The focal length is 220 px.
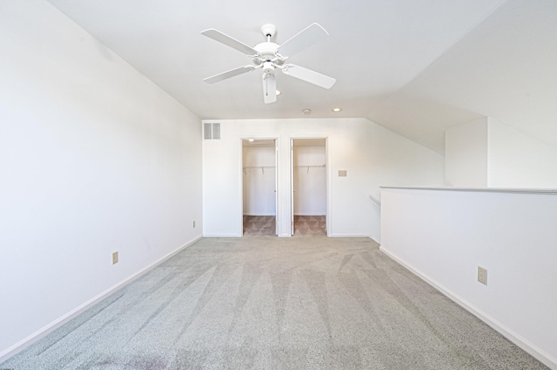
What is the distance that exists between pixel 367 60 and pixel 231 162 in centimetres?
293

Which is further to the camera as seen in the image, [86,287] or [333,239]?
[333,239]

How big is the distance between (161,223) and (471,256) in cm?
340

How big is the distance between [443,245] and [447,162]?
6.16 feet

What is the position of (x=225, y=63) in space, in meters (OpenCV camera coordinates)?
(-0.54, -1.26, 2.23)

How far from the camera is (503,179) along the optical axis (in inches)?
101

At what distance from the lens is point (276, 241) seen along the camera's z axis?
393 cm

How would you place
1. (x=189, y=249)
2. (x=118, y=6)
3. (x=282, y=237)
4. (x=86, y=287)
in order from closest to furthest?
(x=118, y=6)
(x=86, y=287)
(x=189, y=249)
(x=282, y=237)

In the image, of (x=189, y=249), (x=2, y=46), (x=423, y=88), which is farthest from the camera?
(x=189, y=249)

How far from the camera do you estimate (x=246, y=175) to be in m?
6.97

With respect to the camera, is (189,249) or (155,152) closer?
(155,152)

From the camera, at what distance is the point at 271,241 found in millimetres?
3936

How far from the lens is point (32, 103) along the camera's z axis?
145cm

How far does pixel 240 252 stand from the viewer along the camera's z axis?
3.35 meters

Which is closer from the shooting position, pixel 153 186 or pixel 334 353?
pixel 334 353

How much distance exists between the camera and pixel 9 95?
133cm

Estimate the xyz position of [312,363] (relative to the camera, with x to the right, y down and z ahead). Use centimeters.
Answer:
(21, 107, 129)

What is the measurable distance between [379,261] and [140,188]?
3159 mm

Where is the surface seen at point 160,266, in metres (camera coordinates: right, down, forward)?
(-1.52, 1.05, 2.79)

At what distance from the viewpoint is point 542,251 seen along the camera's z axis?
1.30 meters

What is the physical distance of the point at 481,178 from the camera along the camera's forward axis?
8.88 ft

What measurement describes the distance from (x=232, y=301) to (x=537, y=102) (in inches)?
131

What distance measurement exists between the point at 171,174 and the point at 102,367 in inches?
92.8
